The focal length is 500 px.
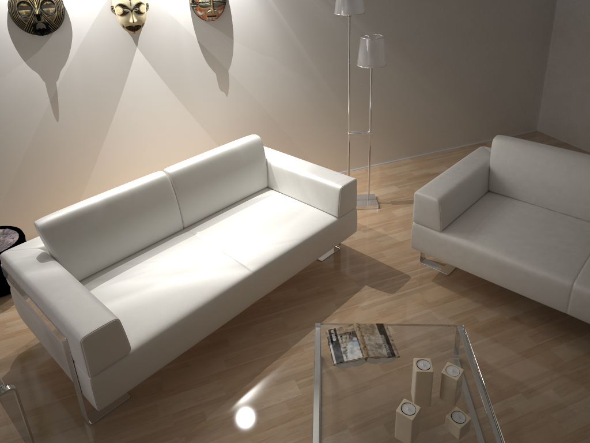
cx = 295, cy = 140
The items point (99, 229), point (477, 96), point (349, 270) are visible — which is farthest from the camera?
point (477, 96)

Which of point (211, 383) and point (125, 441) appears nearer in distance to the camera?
point (125, 441)

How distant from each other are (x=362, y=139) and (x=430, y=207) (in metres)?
1.62

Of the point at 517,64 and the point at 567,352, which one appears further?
the point at 517,64

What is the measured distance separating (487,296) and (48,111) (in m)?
3.02

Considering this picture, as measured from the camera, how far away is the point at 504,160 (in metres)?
3.15

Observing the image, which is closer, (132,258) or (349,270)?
(132,258)

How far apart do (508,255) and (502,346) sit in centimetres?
45

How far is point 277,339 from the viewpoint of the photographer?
2666mm

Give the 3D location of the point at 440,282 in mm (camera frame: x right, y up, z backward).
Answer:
(879, -855, -3048)

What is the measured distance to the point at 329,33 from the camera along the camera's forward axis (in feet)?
13.0

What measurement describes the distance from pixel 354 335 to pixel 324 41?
2.38m

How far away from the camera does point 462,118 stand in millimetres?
4779

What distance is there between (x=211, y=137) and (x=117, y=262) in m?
1.41

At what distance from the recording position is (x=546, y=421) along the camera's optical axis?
217 centimetres

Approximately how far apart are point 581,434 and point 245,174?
2.15 m

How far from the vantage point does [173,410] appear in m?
2.29

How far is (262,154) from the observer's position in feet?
11.0

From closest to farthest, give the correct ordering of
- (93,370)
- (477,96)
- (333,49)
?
1. (93,370)
2. (333,49)
3. (477,96)

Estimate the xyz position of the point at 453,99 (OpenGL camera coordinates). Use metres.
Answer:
(1.46, 0.38, -4.66)

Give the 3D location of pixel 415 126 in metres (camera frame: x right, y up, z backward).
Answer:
(1.09, 0.13, -4.60)

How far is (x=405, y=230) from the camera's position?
3583 mm

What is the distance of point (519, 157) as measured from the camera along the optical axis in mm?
3097
